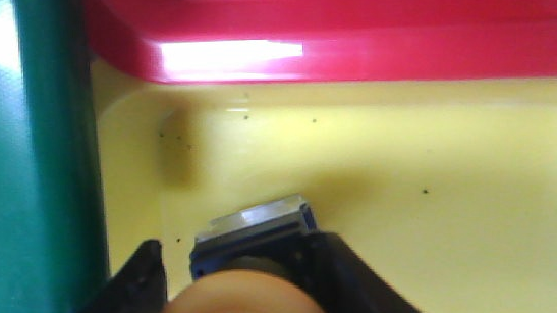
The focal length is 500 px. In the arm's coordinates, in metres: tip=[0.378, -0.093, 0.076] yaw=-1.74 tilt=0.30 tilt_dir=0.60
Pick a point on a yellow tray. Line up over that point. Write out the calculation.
Yellow tray: at (437, 176)
Spot straight below the gripper: (245, 277)
Offset right in the image ≈ 0.052 m
Offset up in the image ≈ 0.012 m
Image right, in the arm's axes = (cos(yaw), sin(yaw)) = (cos(-1.74), sin(-1.74)) = (-0.168, -0.986)
Image up, in the arm's axes = (-sin(yaw), cos(yaw)) = (0.986, -0.168)
Move = offset right * image right + offset up * image up = 0.052 * (-0.168, -0.986) + 0.012 * (0.986, -0.168) = (0.003, -0.053) m
New position = tip + move = (0.378, -0.093) + (0.003, -0.053) = (0.381, -0.146) m
Length of the move = sqrt(0.003^2 + (-0.053)^2) = 0.053 m
Lined up to begin with (within 0.02 m)? 0.053 >= 0.02, so no
